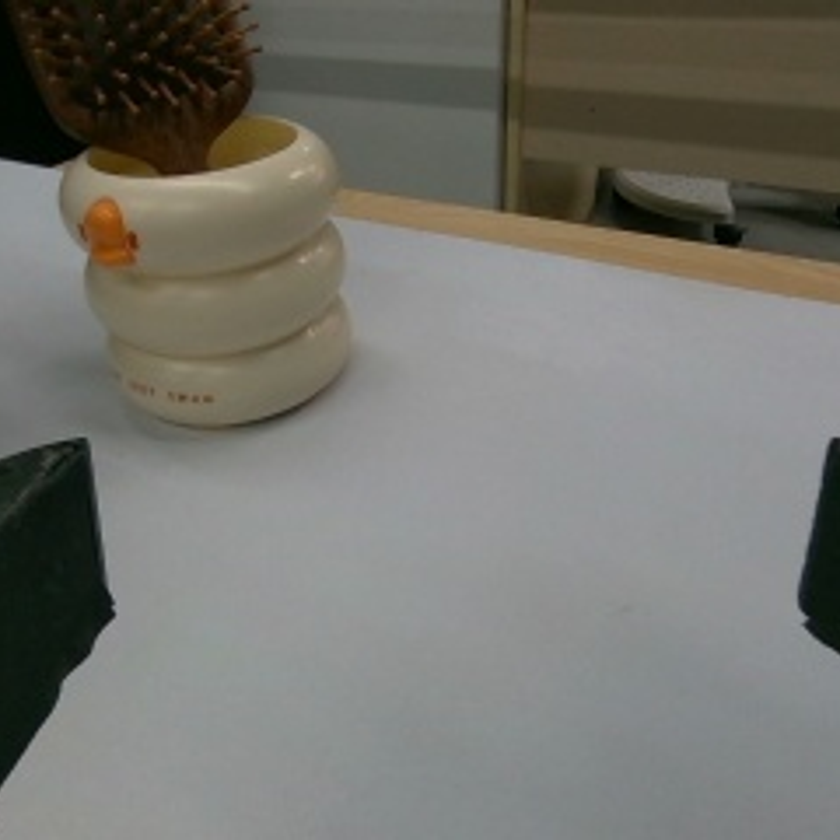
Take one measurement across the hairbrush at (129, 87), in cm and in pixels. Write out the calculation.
Actual size: about 7.5 cm
Opposite edges: (36, 87), (250, 87)
Size in pixels = 250 - 36 = 214 px
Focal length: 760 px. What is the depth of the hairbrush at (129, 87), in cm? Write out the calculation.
Depth = focal length * actual size / size in pixels = 760 * 7.5 / 214 = 26.6 cm
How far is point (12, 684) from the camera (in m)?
0.071
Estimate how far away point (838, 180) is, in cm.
123.9
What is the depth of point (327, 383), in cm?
30.9
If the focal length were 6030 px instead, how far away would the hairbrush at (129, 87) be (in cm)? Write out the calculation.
Depth = focal length * actual size / size in pixels = 6030 * 7.5 / 214 = 211.3 cm
